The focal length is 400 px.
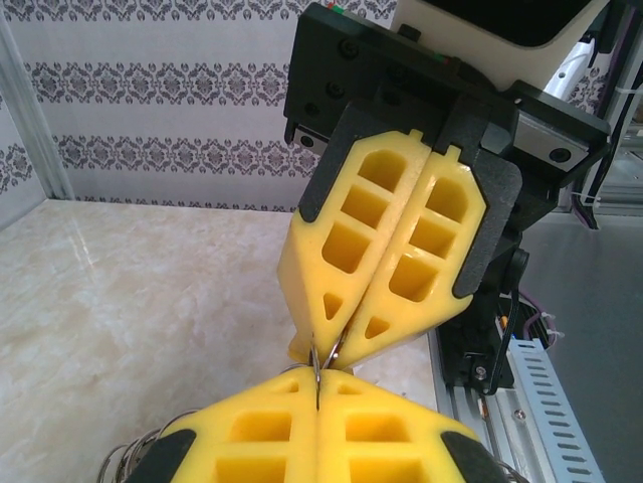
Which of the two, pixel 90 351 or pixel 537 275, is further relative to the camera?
pixel 537 275

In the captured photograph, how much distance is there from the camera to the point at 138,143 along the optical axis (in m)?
0.768

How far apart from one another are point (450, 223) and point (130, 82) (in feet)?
2.491

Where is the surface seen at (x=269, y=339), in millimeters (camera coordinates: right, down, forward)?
(-53, 111, 464)

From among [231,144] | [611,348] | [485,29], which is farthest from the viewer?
[231,144]

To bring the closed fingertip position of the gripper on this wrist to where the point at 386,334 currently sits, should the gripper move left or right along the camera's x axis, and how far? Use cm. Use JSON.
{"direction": "right", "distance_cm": 1.7}

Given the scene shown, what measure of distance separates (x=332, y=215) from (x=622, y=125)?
70.4cm

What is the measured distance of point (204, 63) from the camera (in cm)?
66.8

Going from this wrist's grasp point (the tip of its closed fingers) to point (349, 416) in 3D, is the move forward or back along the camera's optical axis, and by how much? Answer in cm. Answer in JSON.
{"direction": "back", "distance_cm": 2.2}

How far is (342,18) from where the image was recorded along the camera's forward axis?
0.385 feet

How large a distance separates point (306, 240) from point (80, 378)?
428mm

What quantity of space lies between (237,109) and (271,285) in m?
0.344

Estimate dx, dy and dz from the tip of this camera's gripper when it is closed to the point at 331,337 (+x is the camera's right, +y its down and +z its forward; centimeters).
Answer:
(0.3, -1.1, 0.5)

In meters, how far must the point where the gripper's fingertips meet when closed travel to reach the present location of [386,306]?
0.026

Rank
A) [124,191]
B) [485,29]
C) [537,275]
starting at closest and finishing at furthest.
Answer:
1. [485,29]
2. [537,275]
3. [124,191]

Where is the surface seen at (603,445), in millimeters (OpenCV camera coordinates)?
(259, 180, 351)

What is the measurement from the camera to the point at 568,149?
0.126m

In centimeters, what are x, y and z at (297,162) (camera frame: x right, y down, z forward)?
(-3.2, -15.4, 74.1)

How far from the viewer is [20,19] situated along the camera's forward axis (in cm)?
67.2

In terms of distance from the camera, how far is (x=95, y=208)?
0.742 m

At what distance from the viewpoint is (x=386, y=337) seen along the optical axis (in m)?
0.100

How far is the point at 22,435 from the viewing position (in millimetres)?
367

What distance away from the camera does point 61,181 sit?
831mm

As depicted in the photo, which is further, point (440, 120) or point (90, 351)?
point (90, 351)

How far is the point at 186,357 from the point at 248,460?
41.6 cm

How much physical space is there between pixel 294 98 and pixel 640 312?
559 mm
